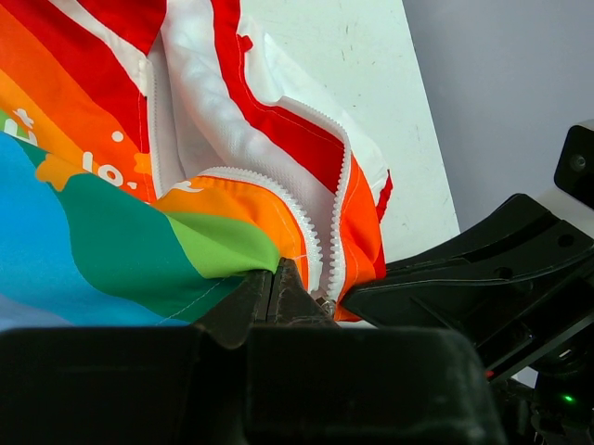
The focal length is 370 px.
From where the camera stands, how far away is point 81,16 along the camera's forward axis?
0.259 m

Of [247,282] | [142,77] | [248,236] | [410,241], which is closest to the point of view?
[247,282]

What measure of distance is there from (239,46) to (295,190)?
0.711 ft

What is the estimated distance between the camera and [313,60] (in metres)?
0.441

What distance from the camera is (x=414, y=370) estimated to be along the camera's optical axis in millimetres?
31

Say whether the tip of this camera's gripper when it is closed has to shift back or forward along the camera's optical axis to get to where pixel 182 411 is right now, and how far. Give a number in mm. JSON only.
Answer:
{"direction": "back", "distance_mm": 112}

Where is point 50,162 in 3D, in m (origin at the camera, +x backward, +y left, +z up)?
(-0.162, 0.108, 0.029)

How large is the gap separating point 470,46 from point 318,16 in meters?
0.290

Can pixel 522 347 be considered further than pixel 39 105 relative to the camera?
No

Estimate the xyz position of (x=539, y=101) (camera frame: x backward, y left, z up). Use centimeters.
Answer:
(-53.5, -37.1, 18.5)

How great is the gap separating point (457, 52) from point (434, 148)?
0.172m

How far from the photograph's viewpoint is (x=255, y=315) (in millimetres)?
87

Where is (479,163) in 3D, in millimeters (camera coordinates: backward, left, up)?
(-615, -322, 106)

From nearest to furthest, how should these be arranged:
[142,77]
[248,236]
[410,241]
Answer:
1. [248,236]
2. [142,77]
3. [410,241]

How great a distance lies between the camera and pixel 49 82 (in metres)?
0.252

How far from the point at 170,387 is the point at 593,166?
237 mm

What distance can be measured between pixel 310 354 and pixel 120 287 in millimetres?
128

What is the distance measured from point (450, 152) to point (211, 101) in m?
0.519

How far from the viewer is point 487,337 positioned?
18.9cm

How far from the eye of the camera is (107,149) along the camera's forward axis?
0.274 m

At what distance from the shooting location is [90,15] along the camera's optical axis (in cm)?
26.3

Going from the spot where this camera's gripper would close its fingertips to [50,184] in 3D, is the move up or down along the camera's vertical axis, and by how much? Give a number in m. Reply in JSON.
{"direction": "up", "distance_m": 0.035}

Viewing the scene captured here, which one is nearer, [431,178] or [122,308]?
[122,308]

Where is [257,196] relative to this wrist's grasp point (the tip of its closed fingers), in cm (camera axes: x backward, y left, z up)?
(-1.0, 0.9, 3.0)

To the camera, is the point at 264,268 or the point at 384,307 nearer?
the point at 264,268

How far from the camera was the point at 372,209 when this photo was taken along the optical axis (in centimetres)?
18.8

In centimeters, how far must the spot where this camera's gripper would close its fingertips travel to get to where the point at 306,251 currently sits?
1.6
